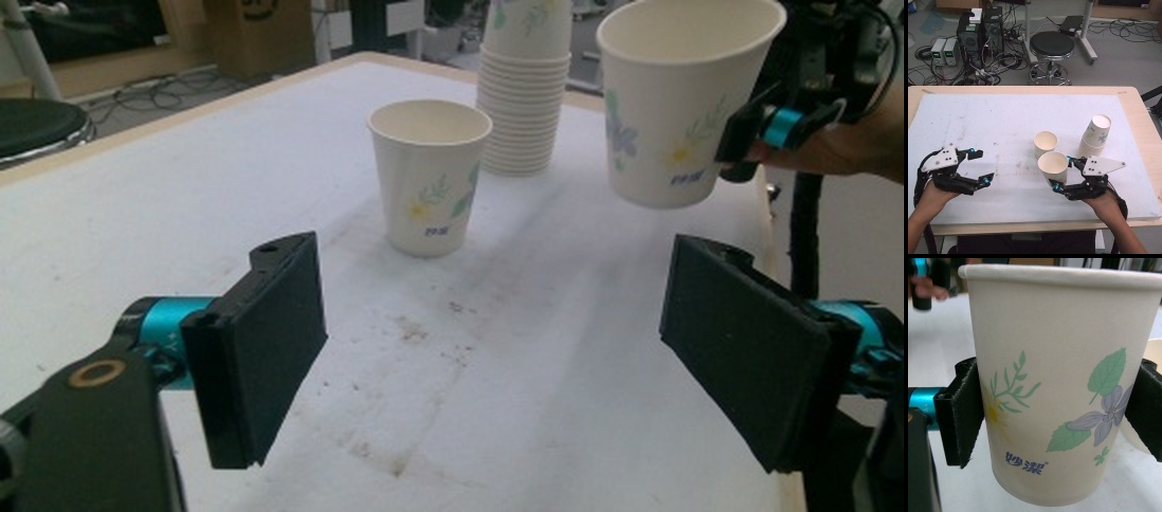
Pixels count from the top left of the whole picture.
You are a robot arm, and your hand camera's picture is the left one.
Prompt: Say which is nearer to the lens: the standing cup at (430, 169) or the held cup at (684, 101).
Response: The held cup.

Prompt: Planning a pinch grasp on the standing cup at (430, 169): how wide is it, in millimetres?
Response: About 57 millimetres.

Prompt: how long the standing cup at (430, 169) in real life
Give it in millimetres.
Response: About 102 millimetres.

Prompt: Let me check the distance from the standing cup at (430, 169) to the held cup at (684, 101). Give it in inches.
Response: About 4.9 inches.

